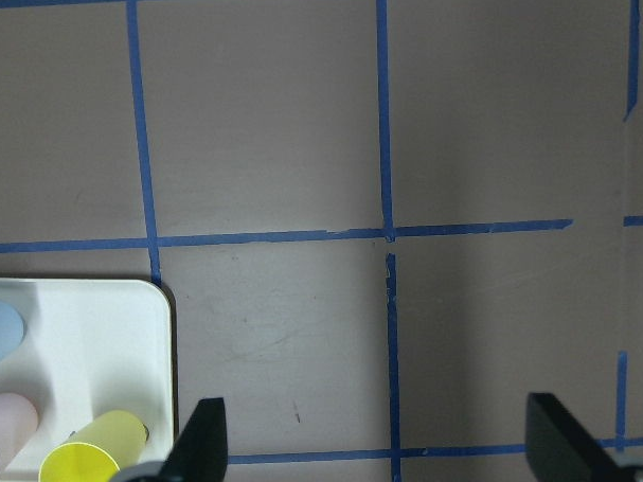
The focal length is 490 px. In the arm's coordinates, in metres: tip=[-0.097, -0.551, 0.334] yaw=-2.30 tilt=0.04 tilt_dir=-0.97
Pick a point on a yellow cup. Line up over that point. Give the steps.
Yellow cup: at (107, 445)
Going straight down, the gripper lands at: (347, 259)
Error right in the image ≈ -0.225 m
Error up in the image ≈ -0.158 m
Image right, in the arm's axes = (cos(yaw), sin(yaw)) = (cos(-2.30), sin(-2.30)) = (-0.666, -0.746)
Image up, in the arm's axes = (-sin(yaw), cos(yaw)) = (0.746, -0.666)
Move = error right · image right + error up · image up = -0.225 · (-0.666, -0.746) + (-0.158) · (0.746, -0.666) = (0.032, 0.273) m
New position = tip + move = (-0.097, -0.551) + (0.032, 0.273) = (-0.065, -0.278) m
Distance to move = √(0.032² + 0.273²) = 0.275 m
Already lined up (within 0.02 m)? 0.275 ≥ 0.02, so no
